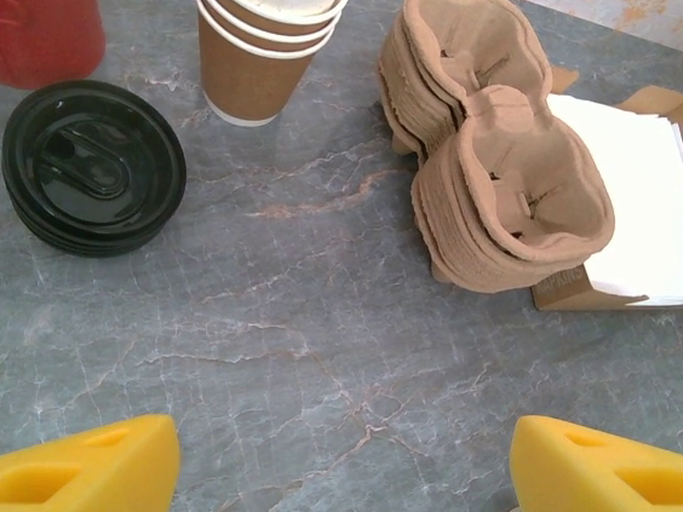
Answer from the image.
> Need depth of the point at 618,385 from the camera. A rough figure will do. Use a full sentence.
The point at 618,385 has a depth from the camera of 0.39 metres.
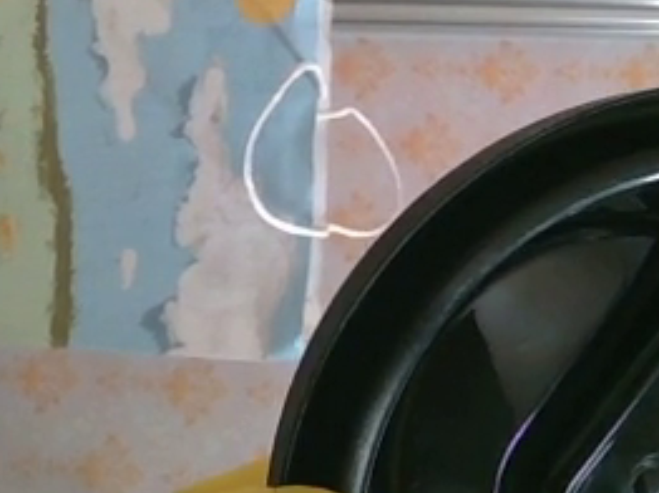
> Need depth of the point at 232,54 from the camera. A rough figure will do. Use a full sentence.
The point at 232,54 has a depth from the camera of 0.49 metres.
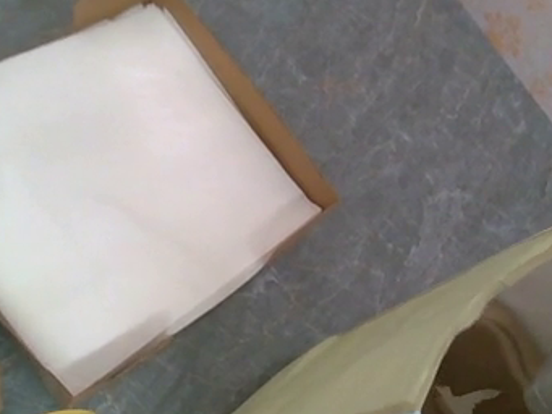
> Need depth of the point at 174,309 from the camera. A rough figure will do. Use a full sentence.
The point at 174,309 has a depth from the camera of 0.39 metres.
